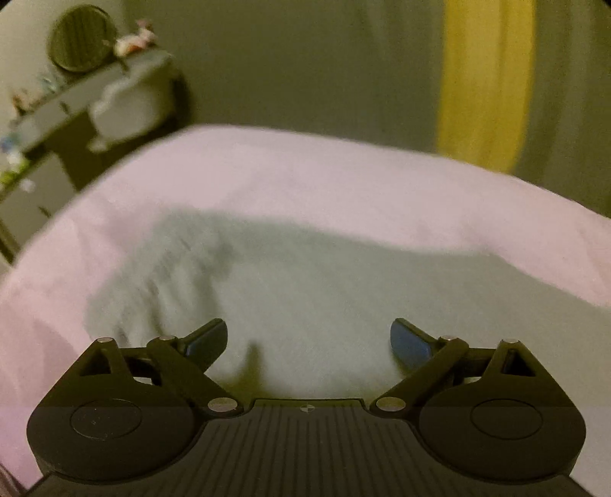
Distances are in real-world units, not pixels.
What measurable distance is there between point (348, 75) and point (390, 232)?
0.906 metres

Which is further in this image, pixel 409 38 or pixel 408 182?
pixel 409 38

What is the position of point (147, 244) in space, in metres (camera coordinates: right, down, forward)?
(-0.133, -0.003, 0.215)

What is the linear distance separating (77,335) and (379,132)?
1146mm

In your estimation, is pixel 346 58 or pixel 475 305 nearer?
pixel 475 305

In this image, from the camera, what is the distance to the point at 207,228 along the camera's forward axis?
24.3 cm

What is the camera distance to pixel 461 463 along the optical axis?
3.7 cm

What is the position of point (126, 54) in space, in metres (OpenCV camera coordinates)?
(-1.111, -1.209, 1.182)

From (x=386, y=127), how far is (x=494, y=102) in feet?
1.478

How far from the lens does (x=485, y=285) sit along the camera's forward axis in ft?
0.594

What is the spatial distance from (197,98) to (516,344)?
166.3 cm

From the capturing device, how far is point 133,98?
3.229ft

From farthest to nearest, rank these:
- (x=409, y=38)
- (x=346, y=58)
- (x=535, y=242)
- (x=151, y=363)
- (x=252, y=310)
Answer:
(x=346, y=58) → (x=409, y=38) → (x=535, y=242) → (x=252, y=310) → (x=151, y=363)

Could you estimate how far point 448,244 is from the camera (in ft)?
0.869

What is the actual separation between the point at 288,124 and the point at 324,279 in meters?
1.181

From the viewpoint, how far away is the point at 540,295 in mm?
172

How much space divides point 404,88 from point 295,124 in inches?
20.96

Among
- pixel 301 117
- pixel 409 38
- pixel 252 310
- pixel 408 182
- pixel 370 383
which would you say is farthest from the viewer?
pixel 301 117

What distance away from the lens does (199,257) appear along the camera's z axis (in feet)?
0.729

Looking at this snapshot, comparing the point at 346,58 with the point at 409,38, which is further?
the point at 346,58

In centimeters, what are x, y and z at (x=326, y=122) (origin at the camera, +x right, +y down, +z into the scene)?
(9.7, -54.1, 112.8)

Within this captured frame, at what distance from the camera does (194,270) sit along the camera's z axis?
0.215m

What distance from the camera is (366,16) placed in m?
0.709
